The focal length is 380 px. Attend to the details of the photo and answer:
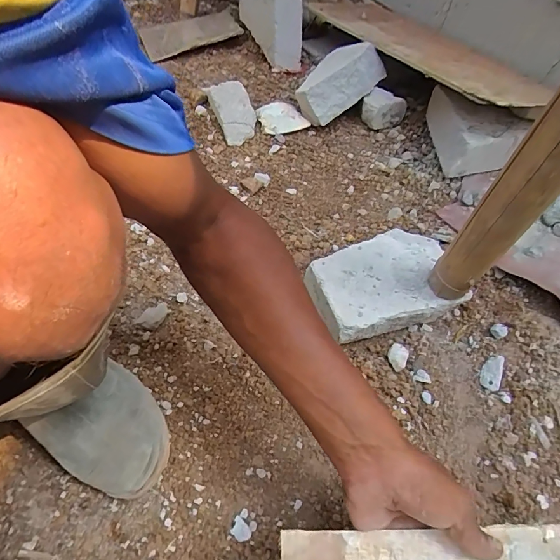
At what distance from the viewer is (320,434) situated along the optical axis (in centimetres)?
30.2

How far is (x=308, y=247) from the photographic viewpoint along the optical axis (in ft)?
2.07

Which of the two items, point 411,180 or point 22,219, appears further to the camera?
point 411,180

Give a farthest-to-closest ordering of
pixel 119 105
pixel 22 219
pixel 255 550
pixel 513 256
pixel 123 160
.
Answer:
pixel 513 256, pixel 255 550, pixel 123 160, pixel 119 105, pixel 22 219

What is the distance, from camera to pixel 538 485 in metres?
0.45

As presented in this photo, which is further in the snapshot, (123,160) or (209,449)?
(209,449)

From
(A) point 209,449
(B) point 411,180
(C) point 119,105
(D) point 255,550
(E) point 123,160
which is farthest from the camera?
(B) point 411,180

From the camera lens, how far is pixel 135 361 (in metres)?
0.52

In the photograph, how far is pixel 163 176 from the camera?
0.22m

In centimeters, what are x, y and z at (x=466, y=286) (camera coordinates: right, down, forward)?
(22.9, 0.7, 46.2)

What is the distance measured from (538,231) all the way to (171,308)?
63.0 centimetres

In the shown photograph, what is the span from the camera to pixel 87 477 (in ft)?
1.34

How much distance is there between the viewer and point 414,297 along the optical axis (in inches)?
19.92

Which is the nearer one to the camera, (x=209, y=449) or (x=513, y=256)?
(x=209, y=449)

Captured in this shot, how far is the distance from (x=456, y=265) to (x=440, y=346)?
0.15 metres

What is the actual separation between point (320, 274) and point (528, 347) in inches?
12.54

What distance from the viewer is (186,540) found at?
0.42 meters

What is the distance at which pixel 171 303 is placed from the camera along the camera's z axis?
1.849 feet

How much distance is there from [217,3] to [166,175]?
1258mm

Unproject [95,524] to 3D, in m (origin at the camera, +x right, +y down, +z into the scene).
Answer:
(-0.206, 0.273, 0.422)

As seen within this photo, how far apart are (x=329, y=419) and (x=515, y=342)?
39.2 cm

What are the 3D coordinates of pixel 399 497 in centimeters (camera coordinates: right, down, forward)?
(8.8, 16.2, 28.0)

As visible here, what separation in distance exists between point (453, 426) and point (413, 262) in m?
0.22
